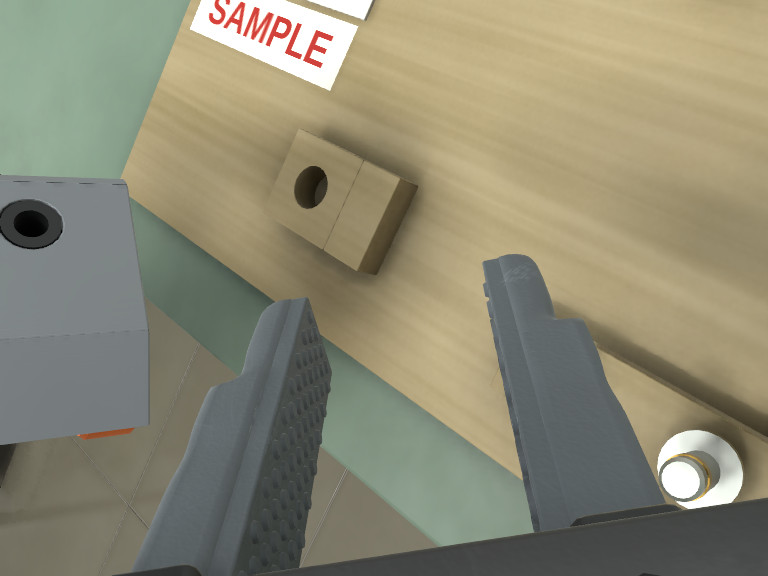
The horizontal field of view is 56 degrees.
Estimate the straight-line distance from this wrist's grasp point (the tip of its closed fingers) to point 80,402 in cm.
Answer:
9.6

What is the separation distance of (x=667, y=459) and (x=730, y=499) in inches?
0.95

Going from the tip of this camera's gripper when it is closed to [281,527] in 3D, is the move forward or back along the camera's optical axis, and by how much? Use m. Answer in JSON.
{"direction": "back", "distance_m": 0.047}

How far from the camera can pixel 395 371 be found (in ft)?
0.927

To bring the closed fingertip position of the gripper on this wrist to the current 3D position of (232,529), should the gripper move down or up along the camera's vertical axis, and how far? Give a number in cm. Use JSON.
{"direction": "down", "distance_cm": 2.5}

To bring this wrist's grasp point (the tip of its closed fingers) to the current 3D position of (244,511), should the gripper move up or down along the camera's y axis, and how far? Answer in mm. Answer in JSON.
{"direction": "down", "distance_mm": 23}

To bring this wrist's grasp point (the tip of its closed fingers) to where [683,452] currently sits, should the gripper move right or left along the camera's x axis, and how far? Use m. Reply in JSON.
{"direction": "right", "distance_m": 0.080}

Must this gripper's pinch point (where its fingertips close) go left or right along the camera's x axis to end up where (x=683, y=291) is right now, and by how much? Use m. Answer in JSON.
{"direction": "right", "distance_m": 0.090}

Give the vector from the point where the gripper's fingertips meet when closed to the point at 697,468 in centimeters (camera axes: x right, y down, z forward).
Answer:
(7.4, 3.8, 2.6)

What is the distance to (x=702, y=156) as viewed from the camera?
227 millimetres

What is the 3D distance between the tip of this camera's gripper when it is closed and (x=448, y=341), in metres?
0.121

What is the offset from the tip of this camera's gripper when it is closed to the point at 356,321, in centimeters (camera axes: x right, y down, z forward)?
(-1.6, 0.7, 14.3)

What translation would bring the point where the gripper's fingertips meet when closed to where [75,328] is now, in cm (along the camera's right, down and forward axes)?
(-8.5, 0.4, 3.5)

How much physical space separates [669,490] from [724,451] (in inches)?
1.03

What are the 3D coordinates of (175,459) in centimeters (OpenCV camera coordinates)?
(-43.6, 35.9, 150.1)

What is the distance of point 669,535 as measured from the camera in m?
0.060

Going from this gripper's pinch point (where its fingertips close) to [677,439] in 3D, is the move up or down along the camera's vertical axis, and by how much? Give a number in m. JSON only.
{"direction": "down", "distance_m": 0.036}

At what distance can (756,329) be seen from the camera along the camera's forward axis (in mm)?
213

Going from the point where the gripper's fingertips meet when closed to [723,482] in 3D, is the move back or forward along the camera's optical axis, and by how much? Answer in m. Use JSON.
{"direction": "forward", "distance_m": 0.042}
